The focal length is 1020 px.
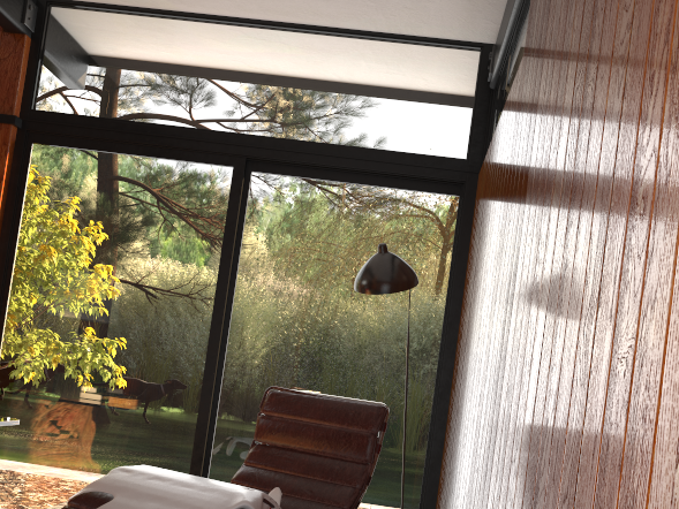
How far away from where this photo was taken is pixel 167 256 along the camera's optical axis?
4.77 m

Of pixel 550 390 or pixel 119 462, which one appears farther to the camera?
pixel 119 462

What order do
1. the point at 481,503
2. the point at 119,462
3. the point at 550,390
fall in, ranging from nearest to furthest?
1. the point at 550,390
2. the point at 481,503
3. the point at 119,462

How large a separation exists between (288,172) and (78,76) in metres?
1.11

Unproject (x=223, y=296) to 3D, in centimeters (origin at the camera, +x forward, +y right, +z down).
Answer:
(473, -54, 20)

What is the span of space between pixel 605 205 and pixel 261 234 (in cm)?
354

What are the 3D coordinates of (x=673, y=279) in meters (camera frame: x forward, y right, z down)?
(0.94, 0.30, 0.02)

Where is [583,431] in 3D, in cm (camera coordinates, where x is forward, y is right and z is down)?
(126, 30, 22)

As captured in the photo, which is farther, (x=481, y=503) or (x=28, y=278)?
(x=28, y=278)

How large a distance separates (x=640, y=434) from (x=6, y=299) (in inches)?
167

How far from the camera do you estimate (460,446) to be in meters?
3.46

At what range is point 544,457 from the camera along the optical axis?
155 centimetres

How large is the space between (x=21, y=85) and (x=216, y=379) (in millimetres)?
1678

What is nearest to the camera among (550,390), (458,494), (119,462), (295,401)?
(550,390)

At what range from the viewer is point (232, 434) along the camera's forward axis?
469 centimetres

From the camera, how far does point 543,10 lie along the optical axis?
260 cm

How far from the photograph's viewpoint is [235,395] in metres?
4.71

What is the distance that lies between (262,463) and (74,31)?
230 cm

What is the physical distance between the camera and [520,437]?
1.88 meters

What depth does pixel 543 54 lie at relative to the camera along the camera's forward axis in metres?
2.45

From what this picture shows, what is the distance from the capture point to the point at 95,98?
4.89m

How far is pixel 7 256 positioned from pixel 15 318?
0.30 m

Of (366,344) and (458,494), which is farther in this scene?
(366,344)
